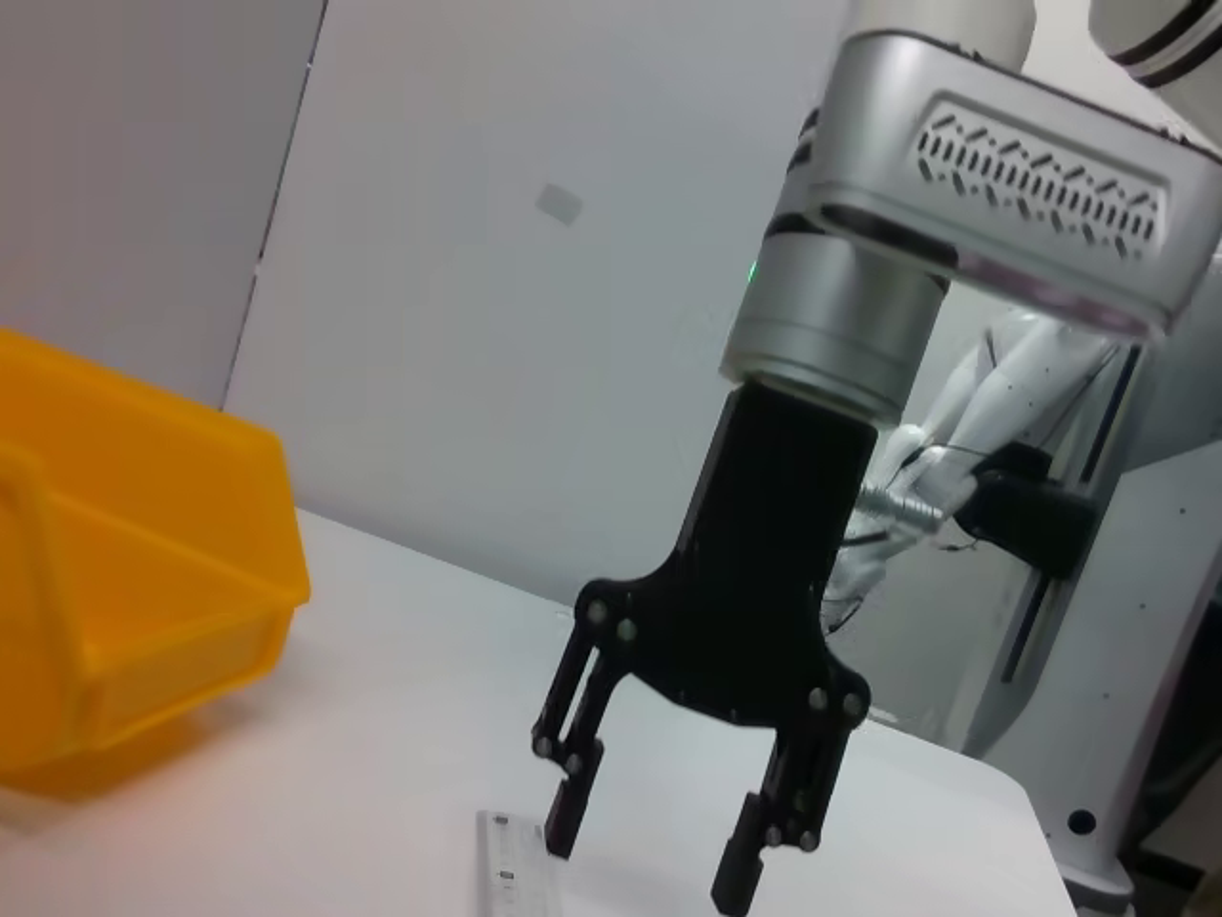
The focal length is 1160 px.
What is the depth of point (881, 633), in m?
2.55
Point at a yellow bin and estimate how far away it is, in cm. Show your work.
Position in the image: (134, 575)
Edges: (155, 388), (155, 765)
Apparent size = 765 − 388 = 377 px
Actual size ≈ 16.0 cm
Distance = focal length × actual size ÷ apparent size = 1160 × 16.0 ÷ 377 = 49.2 cm
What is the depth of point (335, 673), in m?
0.58
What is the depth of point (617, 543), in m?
0.84
